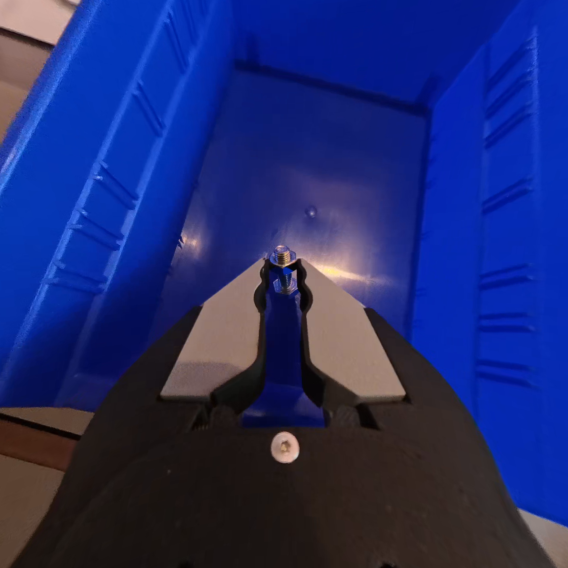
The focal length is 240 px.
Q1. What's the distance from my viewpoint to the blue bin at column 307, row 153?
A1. 20.1 centimeters.

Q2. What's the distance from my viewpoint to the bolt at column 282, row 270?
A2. 14.1 centimeters.

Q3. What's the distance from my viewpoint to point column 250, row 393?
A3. 7.2 centimeters.

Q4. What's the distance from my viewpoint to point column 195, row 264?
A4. 17.6 centimeters.

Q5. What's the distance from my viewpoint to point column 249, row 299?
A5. 9.8 centimeters.

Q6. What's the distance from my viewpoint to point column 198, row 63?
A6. 15.8 centimeters.

